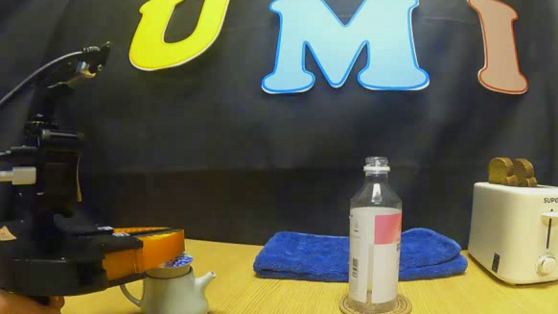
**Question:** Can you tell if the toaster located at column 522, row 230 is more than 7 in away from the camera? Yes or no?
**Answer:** Yes

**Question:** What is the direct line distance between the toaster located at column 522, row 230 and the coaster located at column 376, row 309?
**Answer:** Estimated: 9.4 in.

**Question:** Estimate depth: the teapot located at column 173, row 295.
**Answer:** It's roughly 10.8 in from the lens.

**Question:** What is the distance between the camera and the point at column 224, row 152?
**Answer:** I'd estimate 25.7 in.

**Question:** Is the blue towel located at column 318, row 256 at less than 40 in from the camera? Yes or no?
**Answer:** Yes

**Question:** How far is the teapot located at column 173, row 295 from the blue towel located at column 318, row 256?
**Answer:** About 10.4 in, straight-line.

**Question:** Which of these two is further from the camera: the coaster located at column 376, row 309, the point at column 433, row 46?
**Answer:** I think the point at column 433, row 46.

